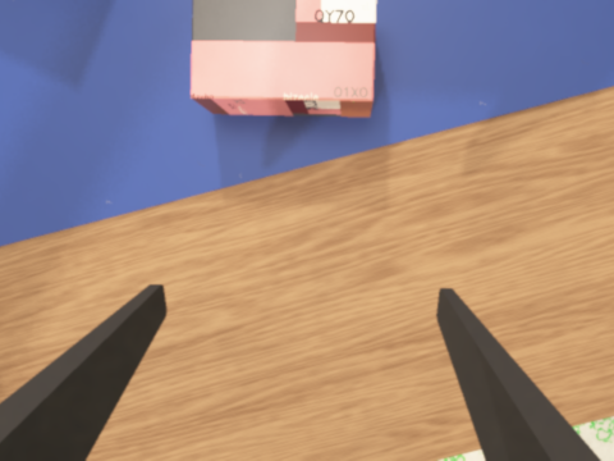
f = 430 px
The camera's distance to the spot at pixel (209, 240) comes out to 24.0 centimeters.
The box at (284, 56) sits 19.7 centimeters from the camera.
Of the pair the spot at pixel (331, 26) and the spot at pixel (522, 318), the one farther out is the spot at pixel (522, 318).
